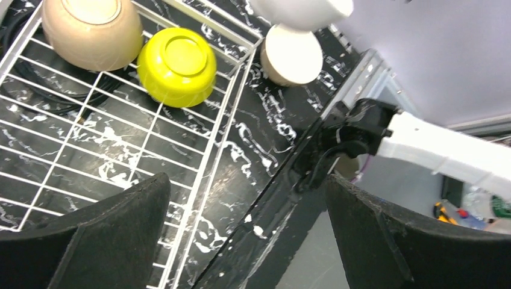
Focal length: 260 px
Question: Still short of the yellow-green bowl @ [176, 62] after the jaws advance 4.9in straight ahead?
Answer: Yes

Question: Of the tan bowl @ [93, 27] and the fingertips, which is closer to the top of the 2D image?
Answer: The tan bowl @ [93, 27]

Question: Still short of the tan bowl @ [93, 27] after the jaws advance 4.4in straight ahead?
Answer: Yes

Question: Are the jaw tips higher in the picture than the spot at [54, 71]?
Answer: No

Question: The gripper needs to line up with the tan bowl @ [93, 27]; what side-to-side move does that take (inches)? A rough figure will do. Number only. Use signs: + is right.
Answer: -7

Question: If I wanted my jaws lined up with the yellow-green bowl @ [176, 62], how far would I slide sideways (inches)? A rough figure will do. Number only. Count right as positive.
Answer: -4

